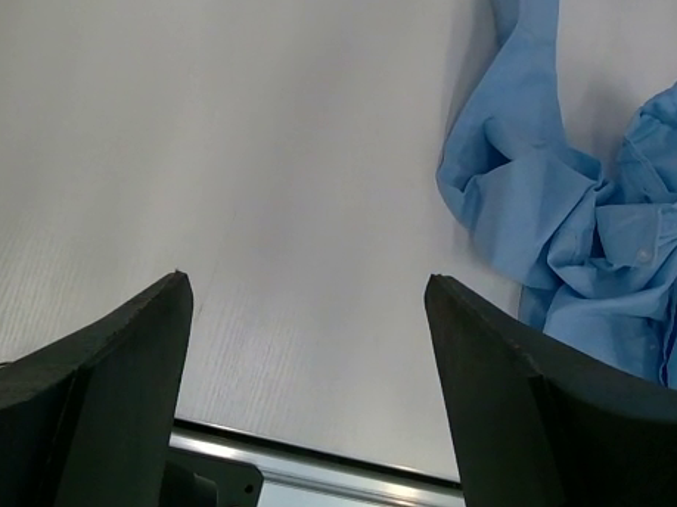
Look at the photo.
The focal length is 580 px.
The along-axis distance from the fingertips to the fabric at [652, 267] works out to 0.177 metres.
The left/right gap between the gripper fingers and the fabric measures 0.259 metres to the right.
